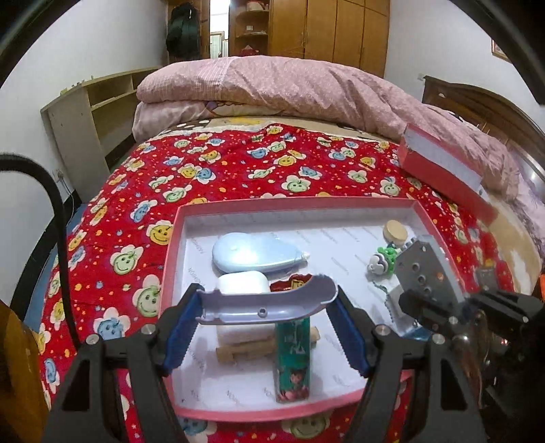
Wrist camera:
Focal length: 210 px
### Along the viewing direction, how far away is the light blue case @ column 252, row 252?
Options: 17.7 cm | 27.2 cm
17.7 cm

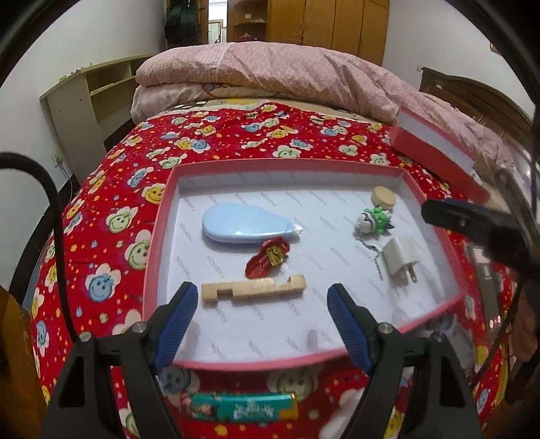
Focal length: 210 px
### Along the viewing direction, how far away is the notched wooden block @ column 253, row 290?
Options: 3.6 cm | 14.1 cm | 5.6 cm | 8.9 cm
14.1 cm

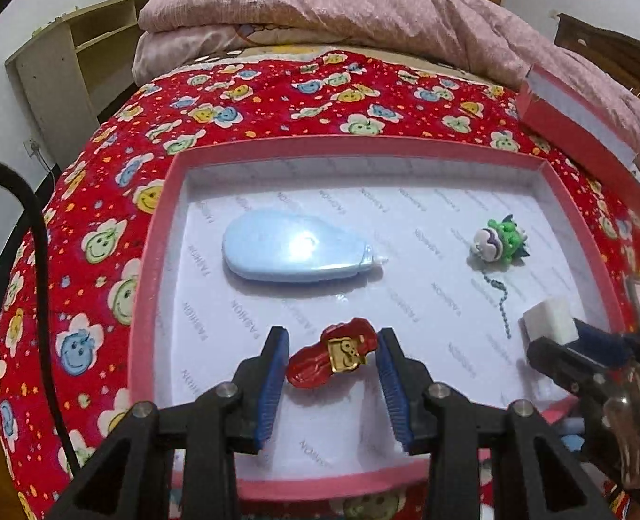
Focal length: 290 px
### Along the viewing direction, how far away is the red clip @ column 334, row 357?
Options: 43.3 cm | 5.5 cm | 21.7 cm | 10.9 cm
10.9 cm

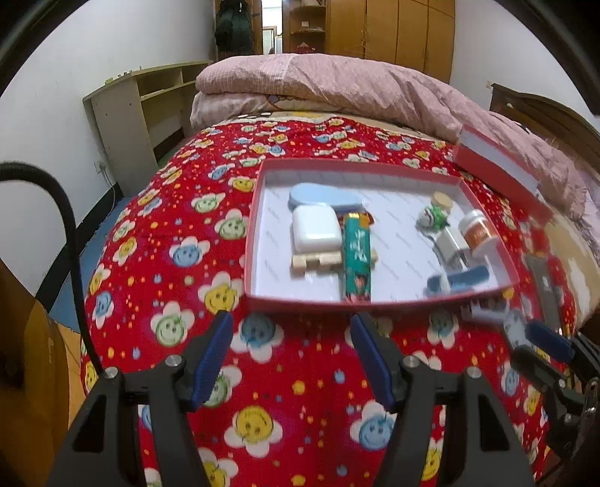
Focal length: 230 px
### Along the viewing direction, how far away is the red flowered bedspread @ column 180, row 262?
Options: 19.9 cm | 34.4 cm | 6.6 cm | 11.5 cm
19.9 cm

